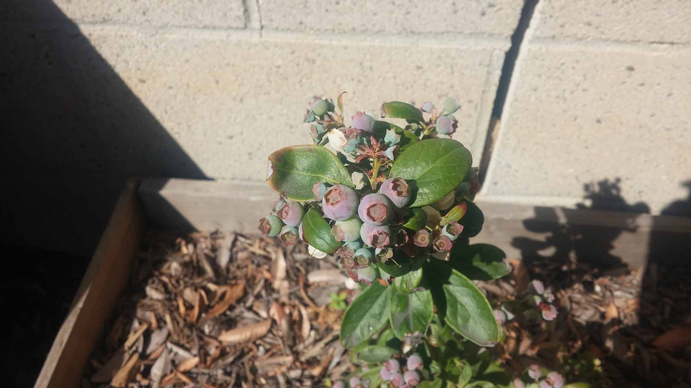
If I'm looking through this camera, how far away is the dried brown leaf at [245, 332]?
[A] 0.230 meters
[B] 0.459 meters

B

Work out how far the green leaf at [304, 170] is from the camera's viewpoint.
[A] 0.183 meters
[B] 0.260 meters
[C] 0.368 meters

B

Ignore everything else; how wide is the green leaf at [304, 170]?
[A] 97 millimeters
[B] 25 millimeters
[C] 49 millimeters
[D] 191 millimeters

B

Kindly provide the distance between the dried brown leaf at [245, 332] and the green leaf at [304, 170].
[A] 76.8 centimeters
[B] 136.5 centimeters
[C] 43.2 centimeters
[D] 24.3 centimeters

D

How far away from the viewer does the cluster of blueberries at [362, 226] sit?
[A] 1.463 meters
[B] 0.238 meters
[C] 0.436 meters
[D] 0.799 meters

B

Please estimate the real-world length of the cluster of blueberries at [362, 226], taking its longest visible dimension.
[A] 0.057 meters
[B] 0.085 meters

B

